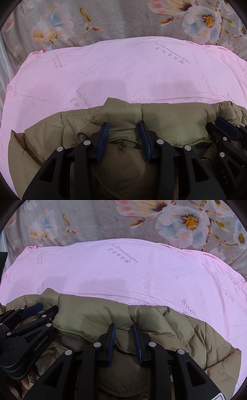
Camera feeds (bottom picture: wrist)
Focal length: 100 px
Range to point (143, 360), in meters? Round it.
approximately 0.06 m
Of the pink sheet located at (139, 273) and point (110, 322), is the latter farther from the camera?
no
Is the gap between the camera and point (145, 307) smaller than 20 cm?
yes
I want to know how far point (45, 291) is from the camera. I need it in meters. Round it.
approximately 0.15 m
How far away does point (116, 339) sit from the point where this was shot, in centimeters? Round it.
approximately 11 cm
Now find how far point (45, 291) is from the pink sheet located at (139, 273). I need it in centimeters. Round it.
approximately 20 cm
